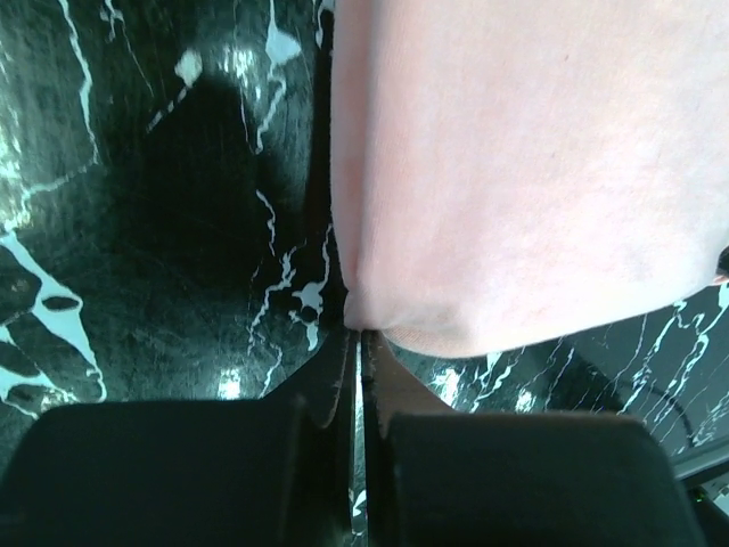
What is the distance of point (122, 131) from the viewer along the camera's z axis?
96 millimetres

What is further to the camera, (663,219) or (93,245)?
(663,219)

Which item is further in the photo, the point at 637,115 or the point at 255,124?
the point at 637,115

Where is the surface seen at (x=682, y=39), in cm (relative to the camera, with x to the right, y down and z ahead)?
(9.3, -7.0, 13.0)

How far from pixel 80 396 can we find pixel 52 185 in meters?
0.062

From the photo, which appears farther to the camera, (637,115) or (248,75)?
(637,115)

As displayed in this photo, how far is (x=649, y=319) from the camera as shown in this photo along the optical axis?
24.0cm

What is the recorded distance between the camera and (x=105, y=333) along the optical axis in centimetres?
11.8

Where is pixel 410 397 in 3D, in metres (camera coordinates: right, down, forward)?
(0.008, 0.023, 0.085)

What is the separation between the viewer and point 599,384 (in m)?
0.255

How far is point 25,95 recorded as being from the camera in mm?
87

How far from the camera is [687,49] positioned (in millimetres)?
132

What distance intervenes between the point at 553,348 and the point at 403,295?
0.119 meters

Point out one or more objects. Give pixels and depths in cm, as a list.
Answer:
- pink cloth (523,171): 12.5 cm

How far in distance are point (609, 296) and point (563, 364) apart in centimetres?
6.9

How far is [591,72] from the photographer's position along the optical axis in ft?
0.404

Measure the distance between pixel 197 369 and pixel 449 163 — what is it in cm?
9.6

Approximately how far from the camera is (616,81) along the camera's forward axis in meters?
0.128
